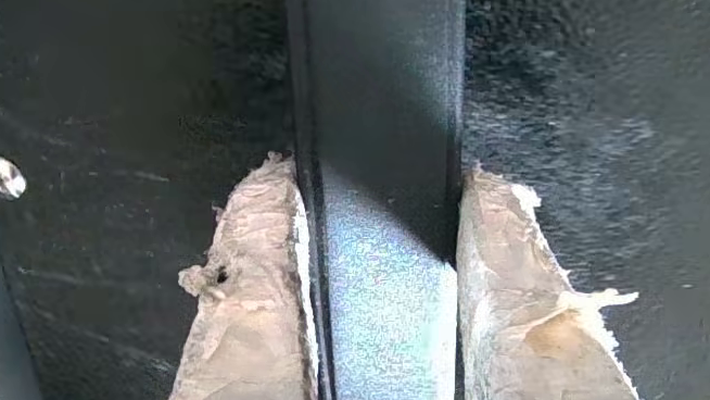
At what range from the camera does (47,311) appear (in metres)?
0.17

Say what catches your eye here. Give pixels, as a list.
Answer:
- case [110,55]

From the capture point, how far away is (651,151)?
0.16 meters

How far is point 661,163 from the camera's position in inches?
6.24

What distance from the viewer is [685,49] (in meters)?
0.15

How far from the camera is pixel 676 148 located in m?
0.16
